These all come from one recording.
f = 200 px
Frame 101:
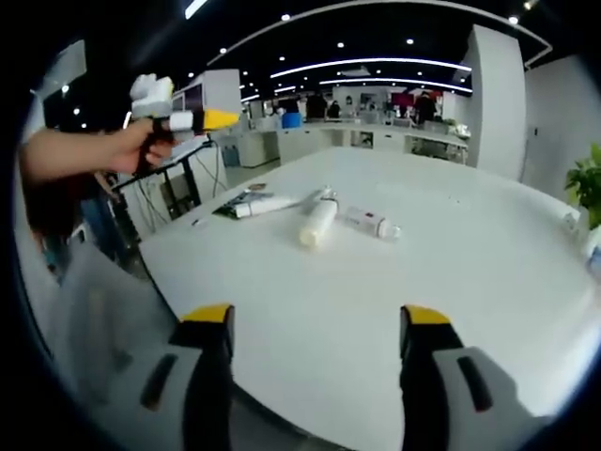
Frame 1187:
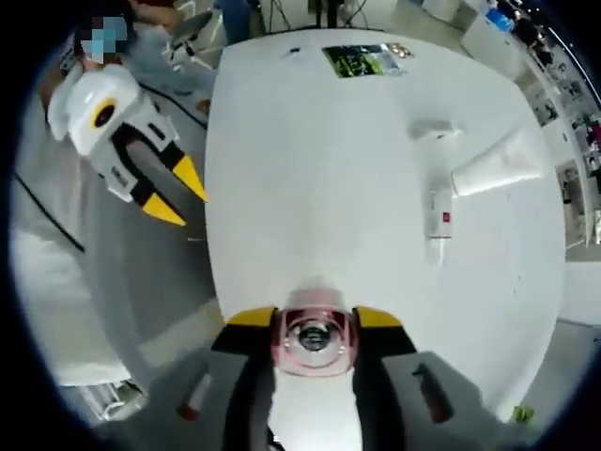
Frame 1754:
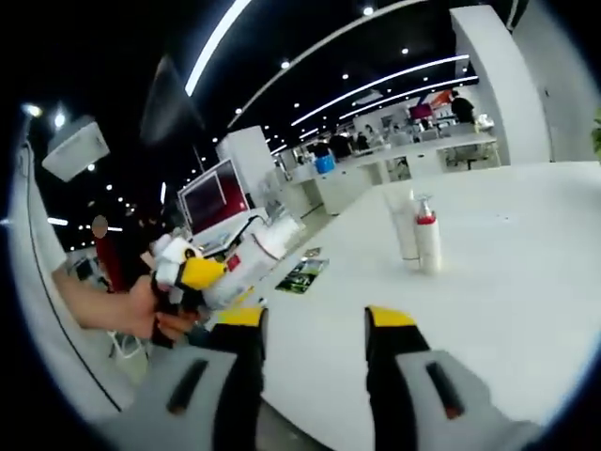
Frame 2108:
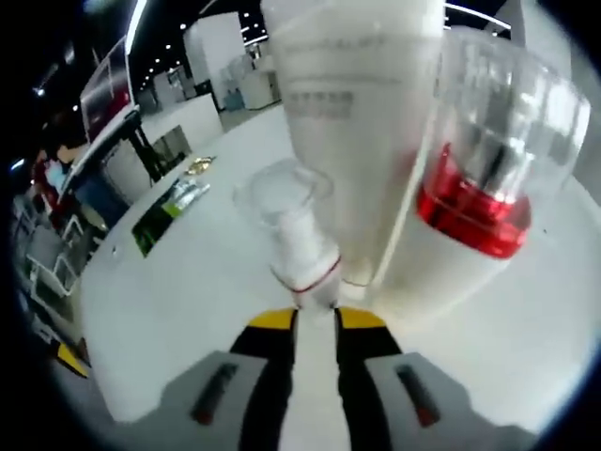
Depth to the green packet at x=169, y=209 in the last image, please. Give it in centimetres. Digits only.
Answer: 26.3
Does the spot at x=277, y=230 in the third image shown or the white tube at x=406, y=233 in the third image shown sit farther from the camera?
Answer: white tube at x=406, y=233 in the third image shown
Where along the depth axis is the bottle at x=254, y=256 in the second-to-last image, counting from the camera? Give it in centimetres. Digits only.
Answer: 15.6
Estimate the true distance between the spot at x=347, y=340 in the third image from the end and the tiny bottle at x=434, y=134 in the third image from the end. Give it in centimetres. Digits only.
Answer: 32.9
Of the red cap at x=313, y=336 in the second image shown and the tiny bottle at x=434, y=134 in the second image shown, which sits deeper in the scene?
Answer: tiny bottle
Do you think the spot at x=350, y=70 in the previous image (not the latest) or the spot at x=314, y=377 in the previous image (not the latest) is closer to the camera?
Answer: spot at x=314, y=377 in the previous image (not the latest)
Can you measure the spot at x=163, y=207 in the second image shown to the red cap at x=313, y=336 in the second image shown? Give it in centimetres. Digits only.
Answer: 18.1
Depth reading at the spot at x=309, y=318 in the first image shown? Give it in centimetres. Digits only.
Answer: 22.6
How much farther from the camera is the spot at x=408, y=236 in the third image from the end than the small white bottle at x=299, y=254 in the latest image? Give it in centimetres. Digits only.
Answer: 20.0
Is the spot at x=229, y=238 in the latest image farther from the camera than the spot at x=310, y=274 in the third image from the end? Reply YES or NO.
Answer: NO
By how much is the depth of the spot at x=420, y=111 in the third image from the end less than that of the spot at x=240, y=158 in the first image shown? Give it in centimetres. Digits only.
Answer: 345.7
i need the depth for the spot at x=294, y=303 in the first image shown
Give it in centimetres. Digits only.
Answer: 24.9
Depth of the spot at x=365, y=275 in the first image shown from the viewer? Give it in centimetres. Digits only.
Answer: 28.1
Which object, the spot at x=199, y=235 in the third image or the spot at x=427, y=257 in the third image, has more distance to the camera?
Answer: spot at x=199, y=235 in the third image
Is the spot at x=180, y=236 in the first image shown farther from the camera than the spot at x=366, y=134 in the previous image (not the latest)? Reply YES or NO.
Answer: NO
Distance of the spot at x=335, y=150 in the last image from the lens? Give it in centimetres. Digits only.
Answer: 5.8
